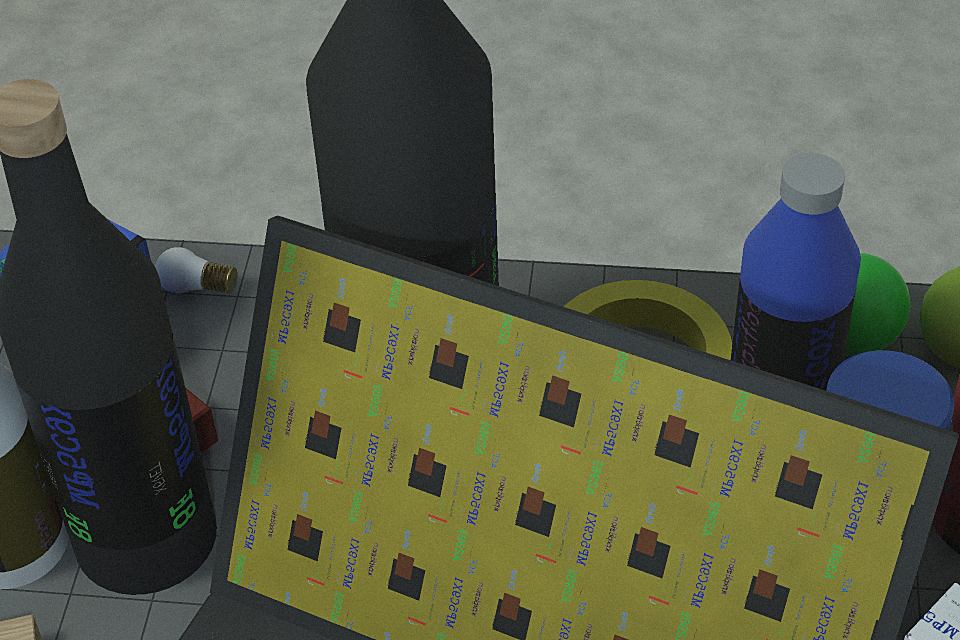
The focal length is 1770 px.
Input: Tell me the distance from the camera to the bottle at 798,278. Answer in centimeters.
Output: 87.2 centimeters or so.
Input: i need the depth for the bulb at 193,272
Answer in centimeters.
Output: I'd say 104.8 centimeters.
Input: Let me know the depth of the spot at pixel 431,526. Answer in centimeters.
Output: The camera is 84.4 centimeters from the spot at pixel 431,526.
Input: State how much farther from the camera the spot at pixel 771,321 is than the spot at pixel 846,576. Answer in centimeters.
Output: 12.7 centimeters, approximately.
